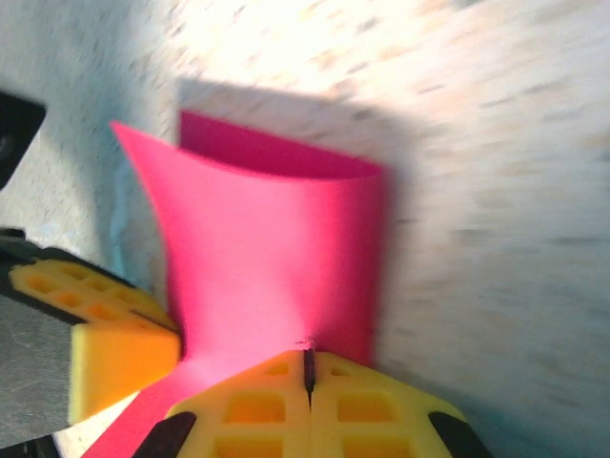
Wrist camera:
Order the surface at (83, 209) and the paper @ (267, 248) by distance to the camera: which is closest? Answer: paper @ (267, 248)
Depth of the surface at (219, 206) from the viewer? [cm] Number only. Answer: 11.4
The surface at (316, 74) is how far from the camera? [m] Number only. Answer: 0.085
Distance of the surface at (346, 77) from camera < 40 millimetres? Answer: No.
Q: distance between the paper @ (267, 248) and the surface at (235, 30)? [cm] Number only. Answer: 6.1
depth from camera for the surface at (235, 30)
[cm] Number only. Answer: 10.3
